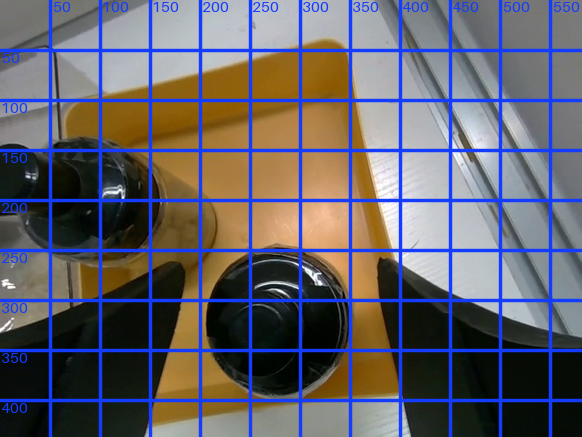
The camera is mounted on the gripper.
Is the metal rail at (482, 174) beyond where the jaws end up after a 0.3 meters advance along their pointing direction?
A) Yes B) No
B) No
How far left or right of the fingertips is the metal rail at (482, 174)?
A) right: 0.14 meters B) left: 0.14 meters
A) right: 0.14 meters
